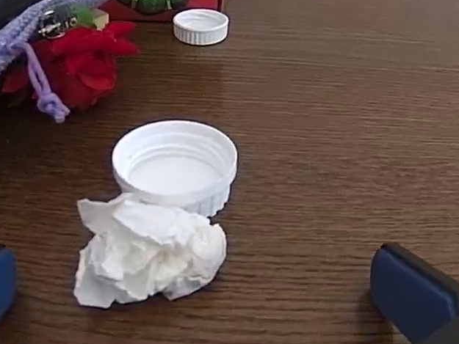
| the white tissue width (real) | 25 mm |
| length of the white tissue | 41 mm |
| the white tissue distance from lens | 143 mm |
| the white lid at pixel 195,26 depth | 296 mm |
